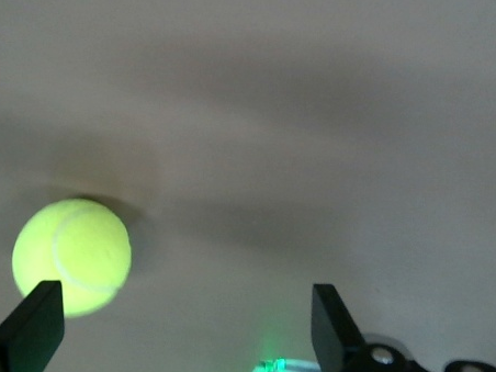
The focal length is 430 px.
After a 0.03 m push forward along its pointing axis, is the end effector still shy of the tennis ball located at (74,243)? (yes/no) yes
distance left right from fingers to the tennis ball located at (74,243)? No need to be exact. About 3 in left.
